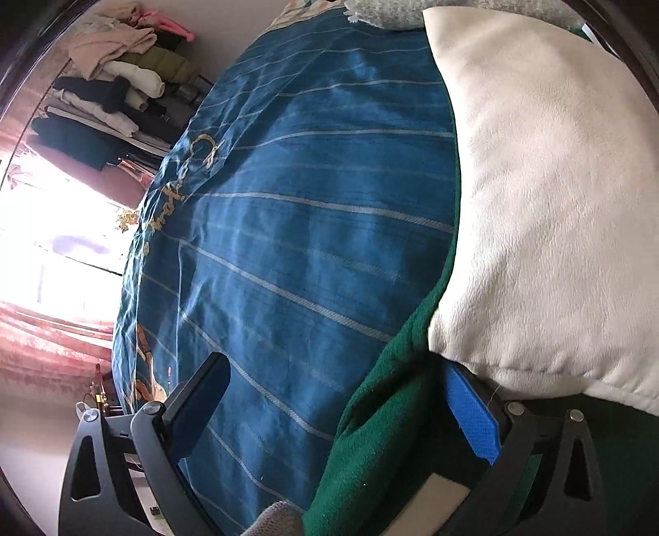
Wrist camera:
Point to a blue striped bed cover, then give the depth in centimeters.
309,215, 17 centimeters
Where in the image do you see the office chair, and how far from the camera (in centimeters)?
office chair not visible
